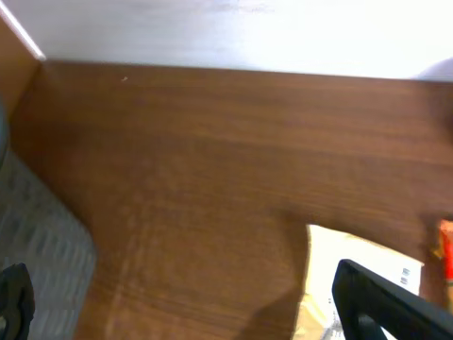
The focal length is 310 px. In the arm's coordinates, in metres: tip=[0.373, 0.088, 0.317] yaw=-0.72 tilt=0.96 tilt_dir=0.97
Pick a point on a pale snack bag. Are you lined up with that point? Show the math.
Pale snack bag: at (333, 246)
Where the gripper would land, going straight down: (228, 321)
Gap right in the picture ≈ 0.128 m
Gap up in the picture ≈ 0.077 m
Picture right, in the arm's axes = (cos(yaw), sin(yaw)) = (cos(-0.72), sin(-0.72)) = (0.752, -0.659)
Picture up, in the arm's axes = (-sin(yaw), cos(yaw)) = (0.659, 0.752)
Move = gap right × picture right + gap up × picture up = 0.128 × (0.752, -0.659) + 0.077 × (0.659, 0.752) = (0.147, -0.026) m
New position = tip + move = (0.373, 0.088) + (0.147, -0.026) = (0.520, 0.062) m
Length of the move = √(0.147² + (-0.026)²) = 0.149 m
Lined up (within 0.02 m)? 0.149 ≥ 0.02, so no
